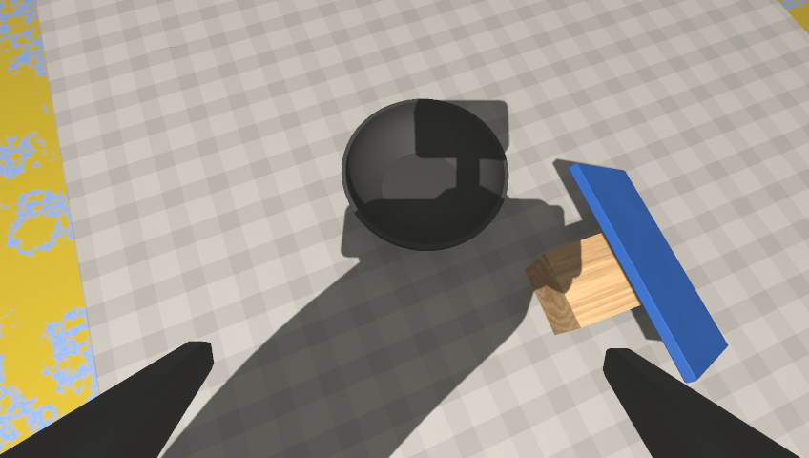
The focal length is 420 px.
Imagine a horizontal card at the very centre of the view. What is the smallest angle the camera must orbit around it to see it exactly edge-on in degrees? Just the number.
70
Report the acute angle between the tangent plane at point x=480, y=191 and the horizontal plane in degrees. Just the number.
39
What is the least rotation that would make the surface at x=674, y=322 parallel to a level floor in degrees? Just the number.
37
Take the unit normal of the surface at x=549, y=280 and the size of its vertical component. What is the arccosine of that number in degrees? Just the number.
90
